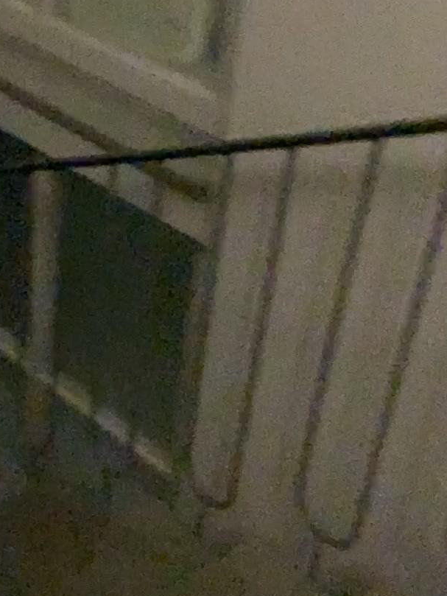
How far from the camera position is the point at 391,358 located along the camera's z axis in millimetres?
2383

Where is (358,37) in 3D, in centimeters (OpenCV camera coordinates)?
(24, -47, 213)

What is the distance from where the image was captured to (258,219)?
2.51m

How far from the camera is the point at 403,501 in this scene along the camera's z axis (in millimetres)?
2539

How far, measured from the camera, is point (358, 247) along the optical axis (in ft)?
7.62

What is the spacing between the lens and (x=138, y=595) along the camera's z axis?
2182 millimetres

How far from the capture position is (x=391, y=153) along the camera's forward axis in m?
2.20

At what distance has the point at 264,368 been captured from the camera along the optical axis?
2.66 metres

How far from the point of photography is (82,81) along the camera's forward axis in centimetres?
297

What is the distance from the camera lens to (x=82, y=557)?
7.80 ft

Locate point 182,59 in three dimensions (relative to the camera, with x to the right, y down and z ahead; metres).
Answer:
(-0.10, -0.56, 2.76)

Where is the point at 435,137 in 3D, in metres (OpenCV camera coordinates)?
(0.37, -0.29, 2.11)
